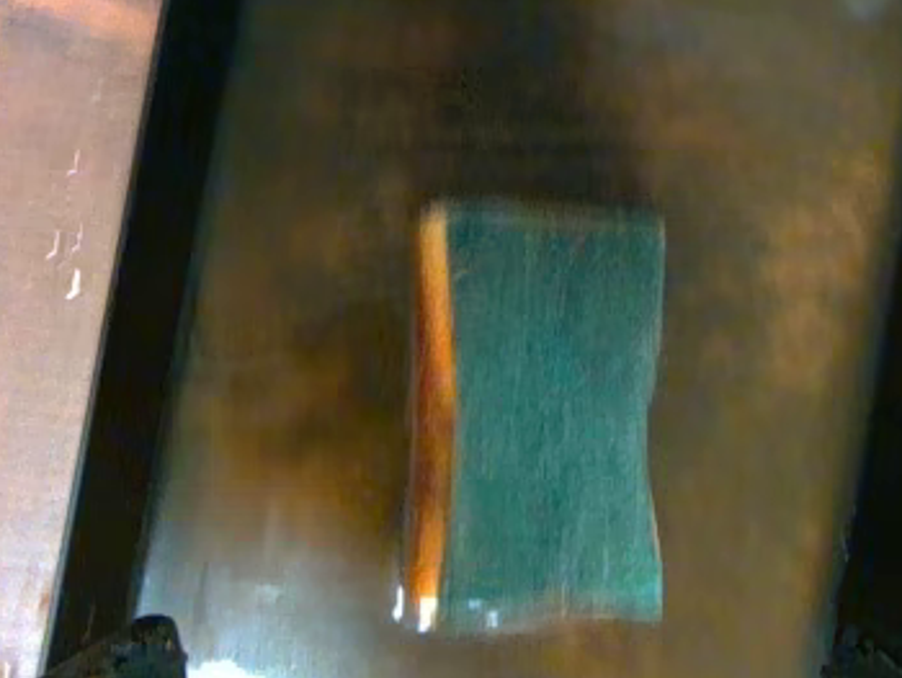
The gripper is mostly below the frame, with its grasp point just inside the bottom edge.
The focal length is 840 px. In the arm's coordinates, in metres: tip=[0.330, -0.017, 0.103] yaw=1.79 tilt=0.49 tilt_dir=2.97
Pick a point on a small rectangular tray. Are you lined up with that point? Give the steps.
Small rectangular tray: at (746, 68)
Going straight down, the gripper lands at: (427, 525)
Error right in the picture: about 0.083 m
Error up in the picture: about 0.112 m
Picture right, in the arm's axes = (cos(yaw), sin(yaw)) = (cos(1.79), sin(1.79)) = (-0.217, 0.976)
Picture up, in the arm's axes = (-sin(yaw), cos(yaw)) = (-0.976, -0.217)
Move = error right * picture right + error up * picture up = 0.083 * (-0.217, 0.976) + 0.112 * (-0.976, -0.217) = (-0.127, 0.057) m
Target = tip + move = (0.330, -0.017) + (-0.127, 0.057) = (0.203, 0.040) m
Distance to move = sqrt((-0.127)^2 + 0.057^2) = 0.139 m
Lined up (within 0.02 m)? 0.139 >= 0.02, so no
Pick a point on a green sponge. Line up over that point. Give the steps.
Green sponge: at (539, 292)
Going straight down, the gripper lands at: (427, 525)
Error right in the picture: about 0.023 m
Error up in the picture: about 0.050 m
Picture right, in the arm's axes = (cos(yaw), sin(yaw)) = (cos(1.79), sin(1.79)) = (-0.217, 0.976)
Picture up, in the arm's axes = (-sin(yaw), cos(yaw)) = (-0.976, -0.217)
Move = error right * picture right + error up * picture up = 0.023 * (-0.217, 0.976) + 0.050 * (-0.976, -0.217) = (-0.054, 0.012) m
Target = tip + move = (0.330, -0.017) + (-0.054, 0.012) = (0.276, -0.005) m
Distance to move = sqrt((-0.054)^2 + 0.012^2) = 0.055 m
Already lined up (within 0.02 m)? 0.055 >= 0.02, so no
